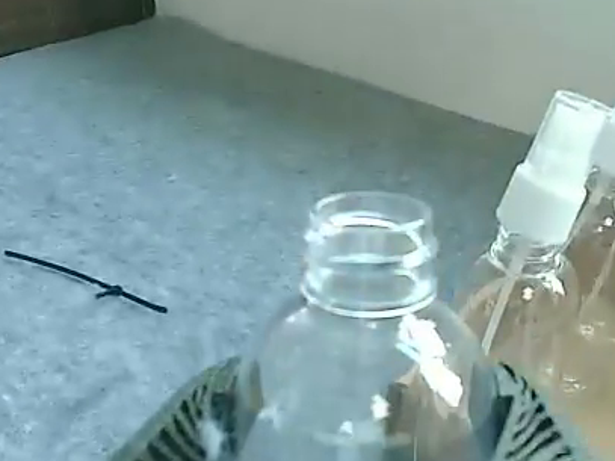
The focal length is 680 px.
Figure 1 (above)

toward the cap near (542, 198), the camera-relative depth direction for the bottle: farther
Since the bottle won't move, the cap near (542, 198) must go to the left in the image to meet it.
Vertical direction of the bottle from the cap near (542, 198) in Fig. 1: down
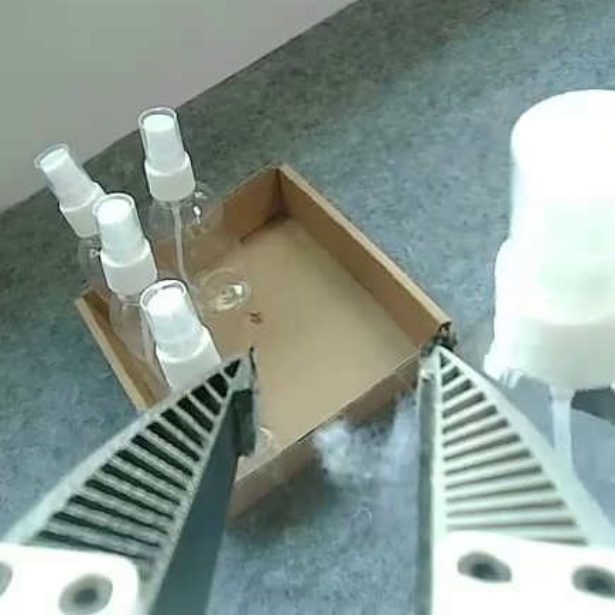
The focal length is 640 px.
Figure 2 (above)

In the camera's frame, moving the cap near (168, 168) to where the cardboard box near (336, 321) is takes 9 centimetres to the right, 8 centimetres down and 3 centimetres forward.
